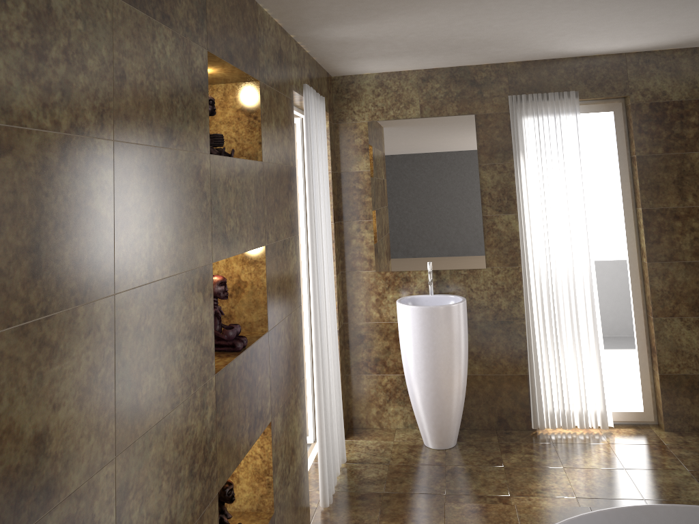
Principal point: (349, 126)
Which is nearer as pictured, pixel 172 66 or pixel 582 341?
pixel 172 66

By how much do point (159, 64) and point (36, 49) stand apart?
52 cm

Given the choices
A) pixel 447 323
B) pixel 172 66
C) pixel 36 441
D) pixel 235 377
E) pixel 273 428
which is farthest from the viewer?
pixel 447 323

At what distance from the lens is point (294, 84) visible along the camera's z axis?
322 centimetres

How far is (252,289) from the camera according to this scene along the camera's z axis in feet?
8.22

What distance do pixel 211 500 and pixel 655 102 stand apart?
3.59 meters

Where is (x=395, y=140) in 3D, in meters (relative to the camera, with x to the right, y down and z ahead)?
(0.33, 0.10, 4.26)

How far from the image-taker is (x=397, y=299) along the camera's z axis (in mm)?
3964

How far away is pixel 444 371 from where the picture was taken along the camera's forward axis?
3.65m

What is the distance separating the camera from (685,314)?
386 cm

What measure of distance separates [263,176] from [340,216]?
1.80 meters

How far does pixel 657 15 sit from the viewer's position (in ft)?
10.4

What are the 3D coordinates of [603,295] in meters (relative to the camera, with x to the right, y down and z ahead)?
(2.72, 1.81, 6.34)

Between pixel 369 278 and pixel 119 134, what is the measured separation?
10.0 ft

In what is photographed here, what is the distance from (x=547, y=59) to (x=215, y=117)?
8.40 feet

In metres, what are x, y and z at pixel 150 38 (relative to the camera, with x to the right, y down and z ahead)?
(-0.55, -0.24, 1.62)

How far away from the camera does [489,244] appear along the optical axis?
4.10 m

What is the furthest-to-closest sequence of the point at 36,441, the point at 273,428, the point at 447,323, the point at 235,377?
the point at 447,323 > the point at 273,428 > the point at 235,377 > the point at 36,441

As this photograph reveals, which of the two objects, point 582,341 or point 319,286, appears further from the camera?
point 582,341

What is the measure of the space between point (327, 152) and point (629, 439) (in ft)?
8.63

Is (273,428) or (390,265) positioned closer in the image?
(273,428)

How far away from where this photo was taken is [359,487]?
3.28 metres

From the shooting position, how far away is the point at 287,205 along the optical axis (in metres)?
2.90
